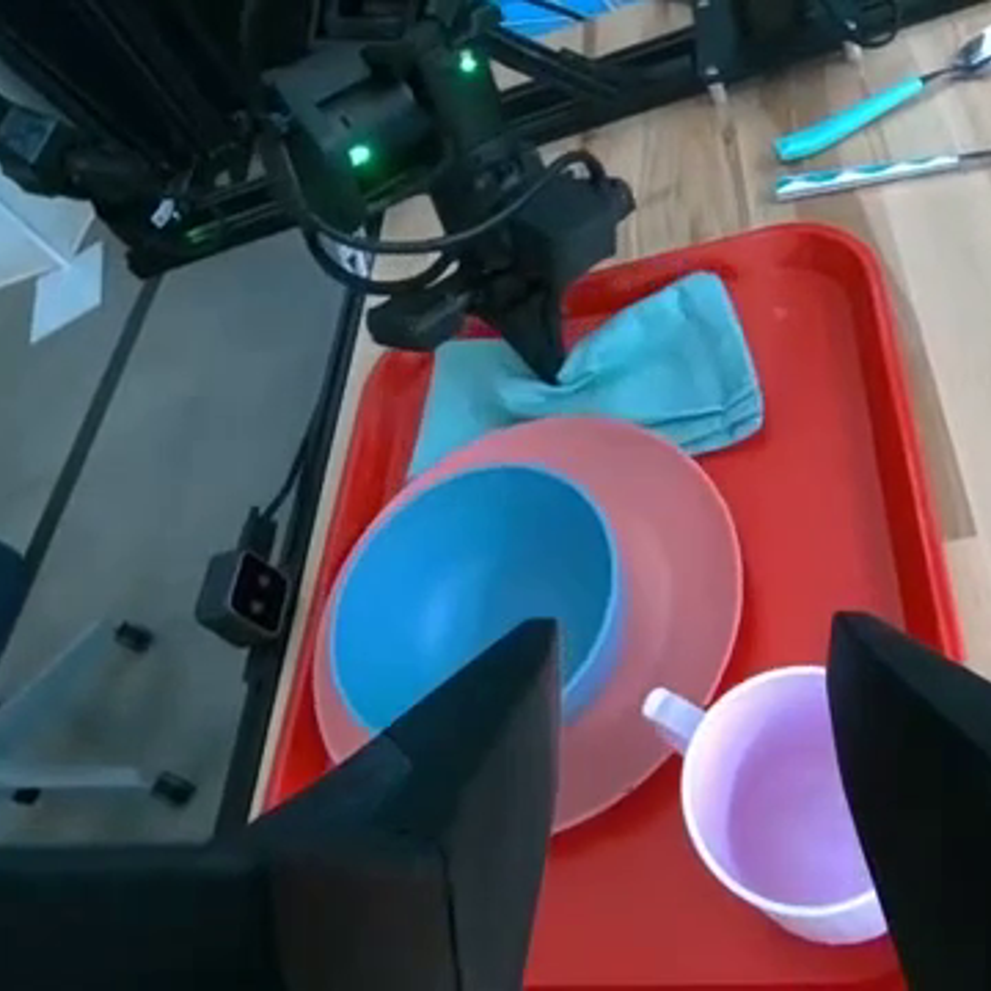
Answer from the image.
need to line the fingers up with the cup @ (763, 796), which way, left or right? Answer: Right
Along the gripper's pointing direction, how far is the fingertip plane from the cup @ (763, 796)? Answer: About 7.8 inches
Figure out if the end effector must move up or down in its own image frame to point at the cup @ (763, 796). Answer: Down
